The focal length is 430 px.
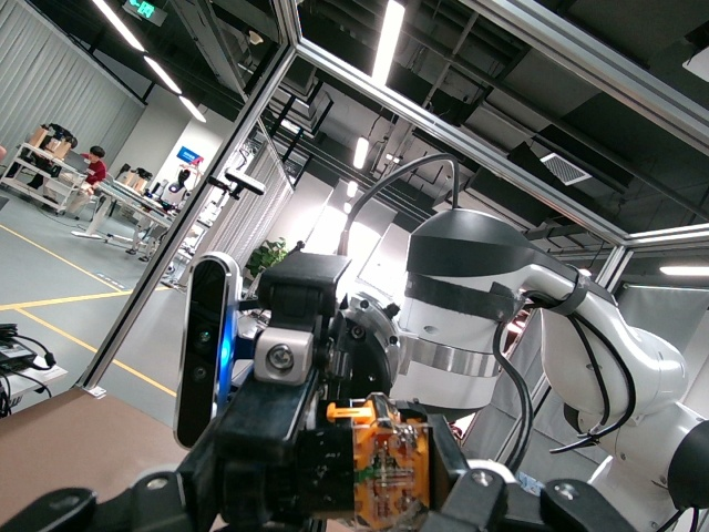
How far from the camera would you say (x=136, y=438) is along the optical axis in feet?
3.585

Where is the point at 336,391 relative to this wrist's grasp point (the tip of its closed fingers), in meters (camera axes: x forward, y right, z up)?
(0.025, 0.001, 0.009)

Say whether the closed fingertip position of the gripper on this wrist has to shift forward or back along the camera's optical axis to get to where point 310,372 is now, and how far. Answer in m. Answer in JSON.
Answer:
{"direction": "back", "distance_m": 0.021}

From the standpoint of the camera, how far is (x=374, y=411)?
0.137 metres

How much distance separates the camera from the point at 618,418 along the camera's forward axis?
439 millimetres

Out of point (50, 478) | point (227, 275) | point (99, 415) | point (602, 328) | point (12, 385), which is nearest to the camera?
point (227, 275)

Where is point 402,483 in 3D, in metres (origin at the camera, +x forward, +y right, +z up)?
(0.123, 0.013, -0.061)

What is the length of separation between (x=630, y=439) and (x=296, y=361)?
1.569 feet

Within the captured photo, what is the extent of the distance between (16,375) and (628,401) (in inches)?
48.96

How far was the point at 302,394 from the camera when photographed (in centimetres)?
13.3

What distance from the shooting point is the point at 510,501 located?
107 millimetres

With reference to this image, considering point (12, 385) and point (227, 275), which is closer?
point (227, 275)

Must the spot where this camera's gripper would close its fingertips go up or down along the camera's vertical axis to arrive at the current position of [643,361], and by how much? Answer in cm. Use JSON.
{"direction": "down", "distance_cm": 2.9}

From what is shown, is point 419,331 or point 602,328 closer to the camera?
point 419,331

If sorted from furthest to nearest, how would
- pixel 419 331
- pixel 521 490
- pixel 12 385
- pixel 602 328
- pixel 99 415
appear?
pixel 99 415 → pixel 12 385 → pixel 602 328 → pixel 419 331 → pixel 521 490

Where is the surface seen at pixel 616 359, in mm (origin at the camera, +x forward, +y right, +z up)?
(429, 261, -90)

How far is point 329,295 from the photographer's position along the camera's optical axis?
0.490 ft

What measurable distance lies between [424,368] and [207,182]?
101.0 centimetres

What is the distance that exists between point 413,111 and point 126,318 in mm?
1008

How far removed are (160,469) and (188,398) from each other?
1.037 m

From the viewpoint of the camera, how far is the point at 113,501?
11.3 centimetres

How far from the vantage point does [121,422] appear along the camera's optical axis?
1119 mm

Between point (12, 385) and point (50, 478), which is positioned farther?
point (12, 385)

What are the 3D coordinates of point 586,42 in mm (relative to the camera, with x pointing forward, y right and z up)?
(655, 352, 351)

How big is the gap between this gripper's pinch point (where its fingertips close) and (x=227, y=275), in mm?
74

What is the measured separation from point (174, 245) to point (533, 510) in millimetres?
1222

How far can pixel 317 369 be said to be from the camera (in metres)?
0.149
